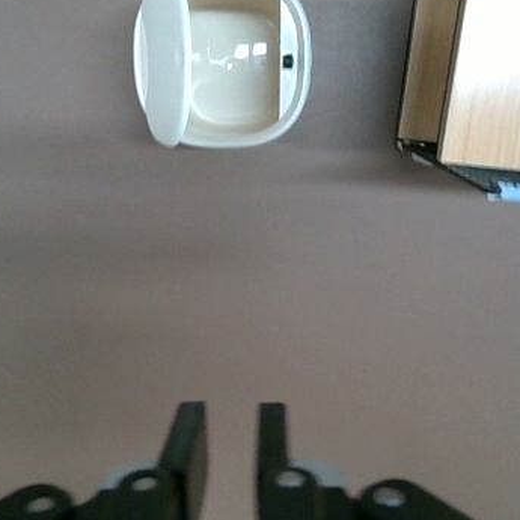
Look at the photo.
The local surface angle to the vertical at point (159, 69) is 65 degrees.
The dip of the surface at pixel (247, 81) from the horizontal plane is 26 degrees.
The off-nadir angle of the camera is 18 degrees.
